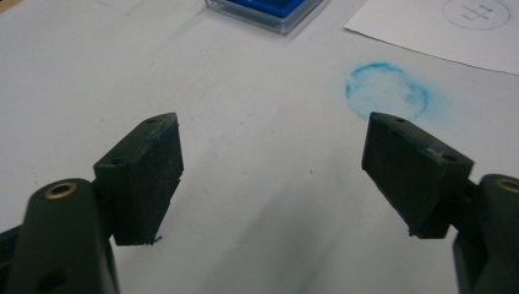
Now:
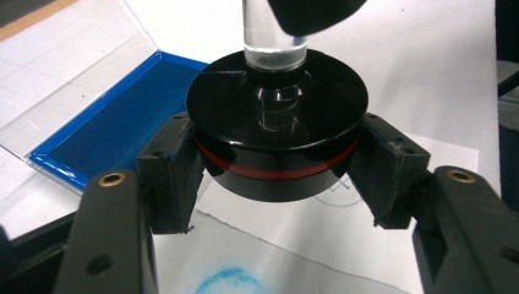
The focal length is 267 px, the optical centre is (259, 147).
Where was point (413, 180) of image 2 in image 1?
on the gripper
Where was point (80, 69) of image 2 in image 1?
out of view
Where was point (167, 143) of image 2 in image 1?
on the gripper
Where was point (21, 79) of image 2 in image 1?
out of view
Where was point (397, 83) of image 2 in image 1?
out of view
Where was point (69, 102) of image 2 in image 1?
out of view
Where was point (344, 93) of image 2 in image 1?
out of view
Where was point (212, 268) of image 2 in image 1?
[363, 62]
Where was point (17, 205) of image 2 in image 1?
[196, 26]
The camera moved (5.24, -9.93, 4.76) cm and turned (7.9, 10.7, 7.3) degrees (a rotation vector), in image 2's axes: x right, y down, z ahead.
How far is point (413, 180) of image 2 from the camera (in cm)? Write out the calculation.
Match in image 1: it moves with the camera, so can't triangulate
Depth ≈ 7.6 cm
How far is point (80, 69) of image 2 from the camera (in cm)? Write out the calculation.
Match in image 1: out of view, so can't triangulate
Depth ≈ 26.7 cm
